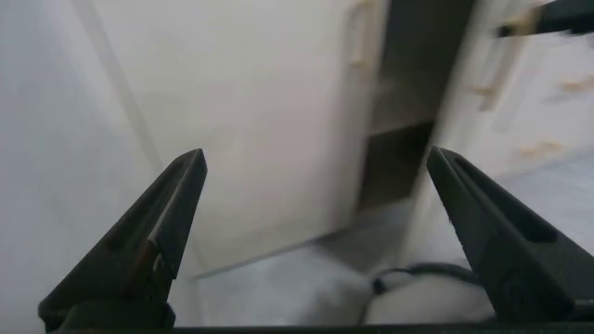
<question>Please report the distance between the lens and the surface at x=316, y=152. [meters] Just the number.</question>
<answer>0.62</answer>
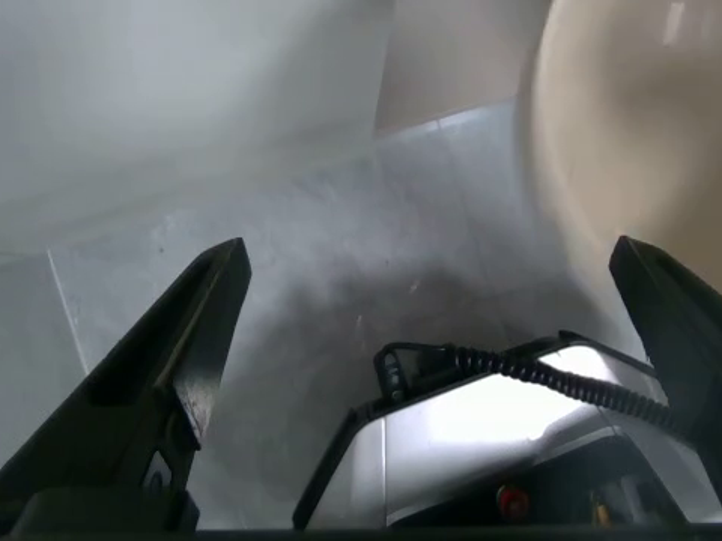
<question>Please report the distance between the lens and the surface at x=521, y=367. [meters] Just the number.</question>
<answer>0.43</answer>
